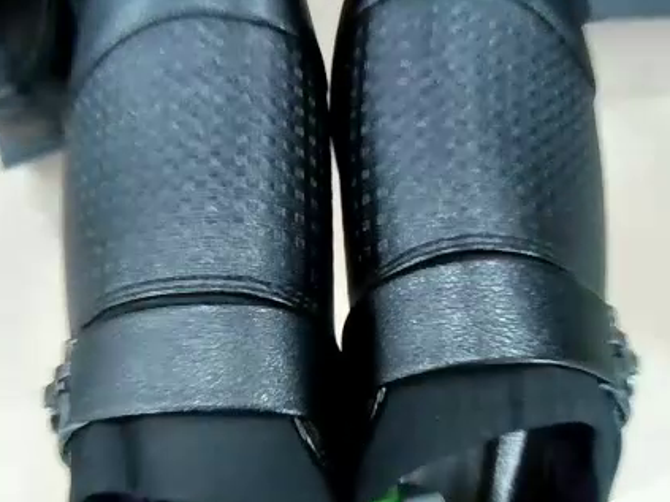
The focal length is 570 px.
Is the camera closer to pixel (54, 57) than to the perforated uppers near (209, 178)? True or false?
false
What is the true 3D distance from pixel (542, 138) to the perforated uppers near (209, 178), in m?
0.080
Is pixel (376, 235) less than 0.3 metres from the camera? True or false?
true
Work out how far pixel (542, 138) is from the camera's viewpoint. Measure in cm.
13.3
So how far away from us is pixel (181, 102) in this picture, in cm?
13.3
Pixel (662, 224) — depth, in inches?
17.1
